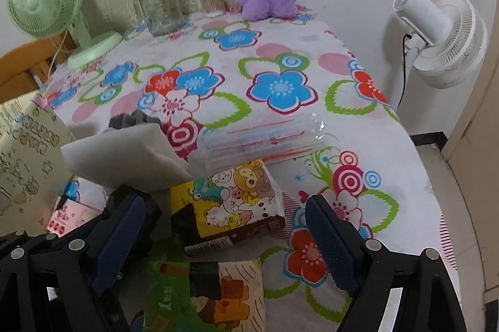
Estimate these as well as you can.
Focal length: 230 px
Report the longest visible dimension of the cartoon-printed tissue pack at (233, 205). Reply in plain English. I'd put the cartoon-printed tissue pack at (233, 205) at 3.0 inches.
